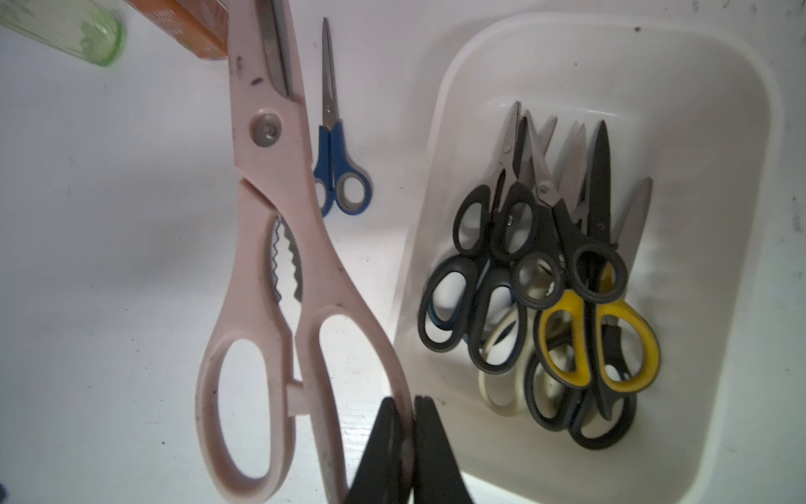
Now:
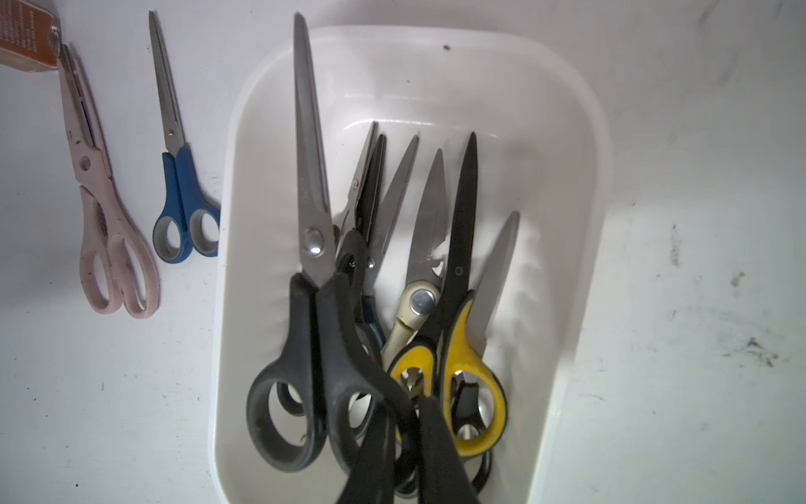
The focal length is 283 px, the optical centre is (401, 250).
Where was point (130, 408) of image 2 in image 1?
[239, 360]
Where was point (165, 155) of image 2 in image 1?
[321, 127]
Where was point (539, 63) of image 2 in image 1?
[708, 44]
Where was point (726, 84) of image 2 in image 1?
out of view
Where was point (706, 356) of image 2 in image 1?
out of view
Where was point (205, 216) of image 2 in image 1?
[350, 179]
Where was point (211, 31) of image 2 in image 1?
[375, 34]
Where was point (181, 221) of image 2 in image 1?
[328, 182]
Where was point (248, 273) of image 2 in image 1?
[425, 208]
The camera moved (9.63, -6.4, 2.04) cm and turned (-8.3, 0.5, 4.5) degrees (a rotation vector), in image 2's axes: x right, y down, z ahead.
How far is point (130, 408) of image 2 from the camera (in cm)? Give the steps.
Same point in image 1: (239, 360)
Lens distortion: small, but non-square pixels can throw off triangulation
Estimated depth ≈ 25.3 cm
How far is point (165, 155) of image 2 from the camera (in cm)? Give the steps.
Same point in image 1: (321, 127)
Lens distortion: small, but non-square pixels can throw off triangulation
Estimated depth ≈ 21.4 cm
